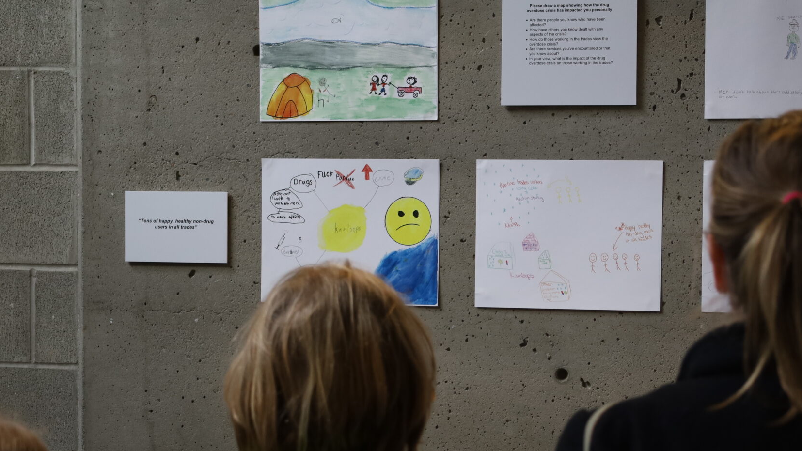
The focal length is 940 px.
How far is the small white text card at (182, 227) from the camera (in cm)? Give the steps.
Endpoints: (125, 227), (227, 227)
Real size: about 28.2 cm
Size in the image = 227 - 125 = 102 px
Depth = focal length * real size / size in the image = 940 * 28.2 / 102 = 259.9 cm
